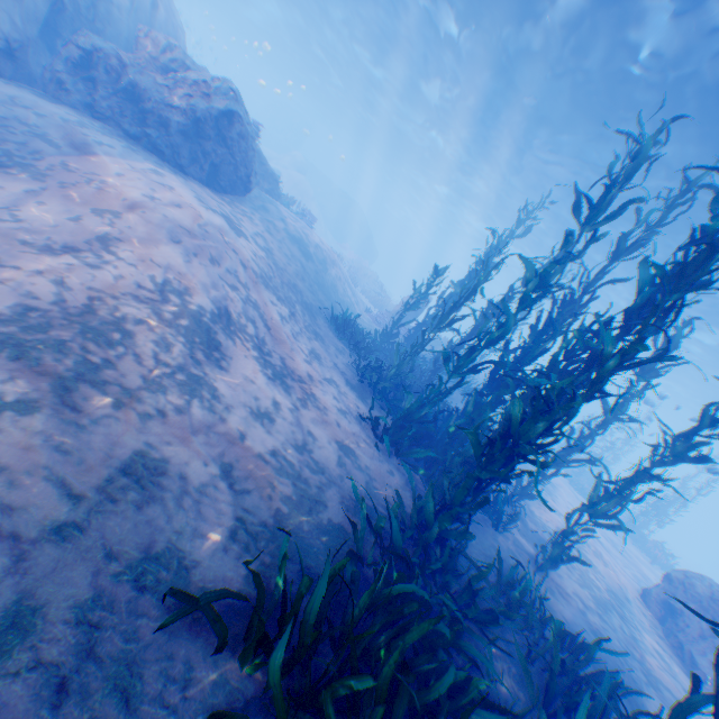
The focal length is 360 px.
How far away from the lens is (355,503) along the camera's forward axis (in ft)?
15.8

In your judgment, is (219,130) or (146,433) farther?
(219,130)

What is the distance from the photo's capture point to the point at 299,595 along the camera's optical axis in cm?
258

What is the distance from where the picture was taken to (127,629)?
226cm

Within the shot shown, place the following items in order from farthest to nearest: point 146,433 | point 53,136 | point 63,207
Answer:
point 53,136, point 63,207, point 146,433

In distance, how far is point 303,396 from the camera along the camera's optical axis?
20.5ft

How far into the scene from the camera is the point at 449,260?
76438 mm

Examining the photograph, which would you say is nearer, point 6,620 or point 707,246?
point 6,620

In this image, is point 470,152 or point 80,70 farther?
point 470,152

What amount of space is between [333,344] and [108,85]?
8.87 m

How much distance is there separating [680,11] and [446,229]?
1788 inches

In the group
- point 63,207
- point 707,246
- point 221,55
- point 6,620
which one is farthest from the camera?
point 221,55

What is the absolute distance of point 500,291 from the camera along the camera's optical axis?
2527 inches

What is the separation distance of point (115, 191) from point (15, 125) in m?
2.87

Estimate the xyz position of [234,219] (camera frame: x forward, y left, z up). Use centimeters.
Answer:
(948, 330, 369)

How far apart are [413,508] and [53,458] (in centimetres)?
400

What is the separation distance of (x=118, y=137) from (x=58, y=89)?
2.12 metres

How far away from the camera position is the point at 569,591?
7.61 meters

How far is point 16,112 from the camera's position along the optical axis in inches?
284

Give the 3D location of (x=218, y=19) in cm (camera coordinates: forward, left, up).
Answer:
(4747, 1862, 4487)

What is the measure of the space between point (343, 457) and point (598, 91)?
17.1 m

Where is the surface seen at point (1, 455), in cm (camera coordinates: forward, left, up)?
(260, 259, -69)

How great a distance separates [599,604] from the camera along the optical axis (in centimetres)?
825
